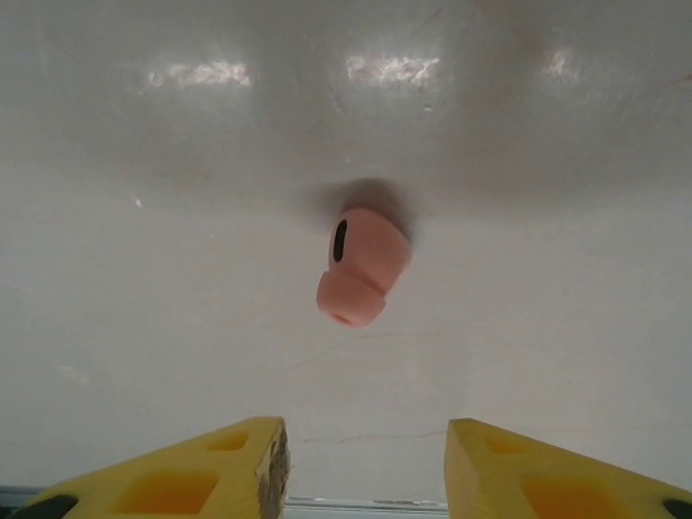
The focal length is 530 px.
Depth estimate for the point at x=574, y=330, please. Use cm. Answer in a sentence. I'd say 12.8 centimetres.
Depth estimate for the point at x=87, y=207, please. Use cm. Answer in a sentence. I'd say 10.8 centimetres.
Depth estimate for the point at x=456, y=263, please. Use cm. Answer in a sentence. I'd say 11.3 centimetres.
Depth estimate for the point at x=456, y=354, please. Use cm. Answer in a sentence. I'd say 14.1 centimetres.
Depth estimate for the point at x=390, y=130, please. Use cm. Answer in a sentence. I'd say 8.8 centimetres.
Depth estimate for the point at x=490, y=442, please. Use cm. Answer in a sentence. I'd say 7.9 centimetres.
